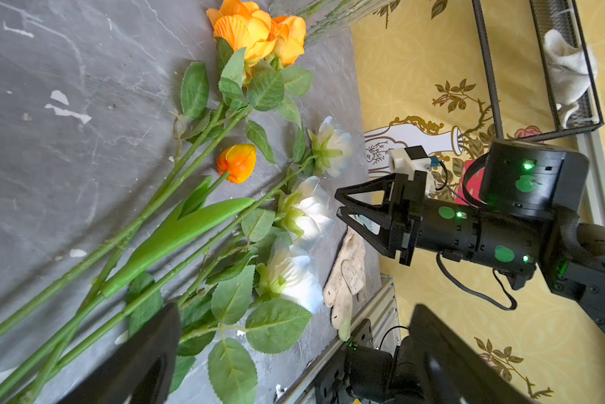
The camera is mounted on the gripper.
Q1. So the gripper opens to 7 cm. Is the orange bud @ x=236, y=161 too wide for it?
A1. no

Q2. Quick check: is the leaf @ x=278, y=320 more than 6 cm wide?
A2. no

Q3. Tell me the move, in the camera's own directions (left/right, up/down, forward/back), that brings the orange bud @ x=236, y=161 to where the leaf @ x=278, y=320 is. No need to be exact.
A3. right by 4 cm, down by 13 cm, back by 2 cm

